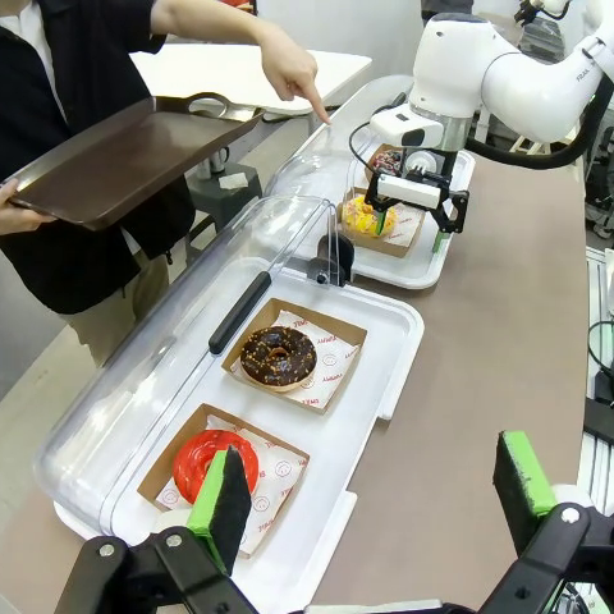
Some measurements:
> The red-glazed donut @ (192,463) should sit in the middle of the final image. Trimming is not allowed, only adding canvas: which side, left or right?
left
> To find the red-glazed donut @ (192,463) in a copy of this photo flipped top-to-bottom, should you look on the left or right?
left
